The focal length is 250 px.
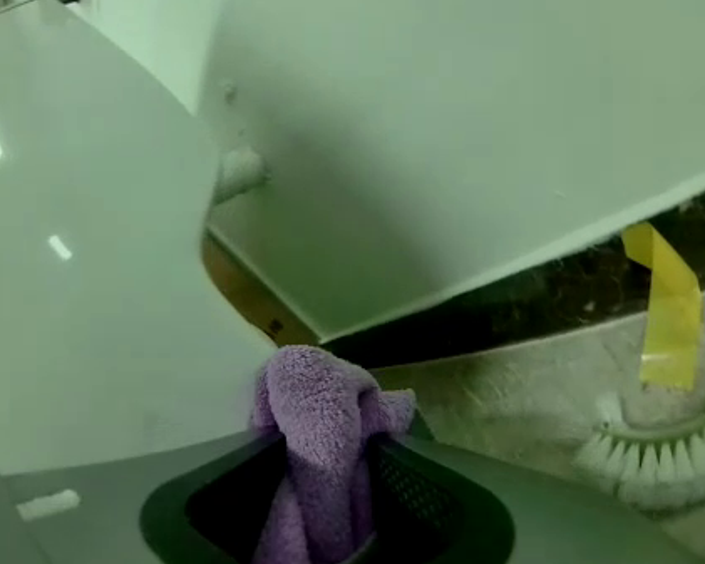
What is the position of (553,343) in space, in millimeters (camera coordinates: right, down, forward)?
(224, 63, 238)

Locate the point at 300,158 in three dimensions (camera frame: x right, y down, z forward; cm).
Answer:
(-6.0, -14.9, 28.6)

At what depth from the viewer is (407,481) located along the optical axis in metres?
0.06

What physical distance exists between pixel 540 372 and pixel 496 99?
0.26m

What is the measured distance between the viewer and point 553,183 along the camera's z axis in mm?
177

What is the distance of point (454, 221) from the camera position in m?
0.24

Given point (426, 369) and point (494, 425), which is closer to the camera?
point (494, 425)

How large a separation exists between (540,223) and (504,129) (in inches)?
3.38

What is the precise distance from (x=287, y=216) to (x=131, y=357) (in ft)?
0.99

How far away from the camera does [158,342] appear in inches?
3.50

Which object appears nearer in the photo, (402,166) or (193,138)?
(193,138)

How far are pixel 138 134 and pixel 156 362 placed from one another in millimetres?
125

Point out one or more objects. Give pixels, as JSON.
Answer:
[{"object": "yellow tag", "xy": [667, 307]}, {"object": "toilet brush", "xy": [658, 461]}]

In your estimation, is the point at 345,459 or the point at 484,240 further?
the point at 484,240

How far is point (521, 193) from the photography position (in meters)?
0.20

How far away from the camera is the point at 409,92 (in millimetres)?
193

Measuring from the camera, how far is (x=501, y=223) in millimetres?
221

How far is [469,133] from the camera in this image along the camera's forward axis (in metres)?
0.19
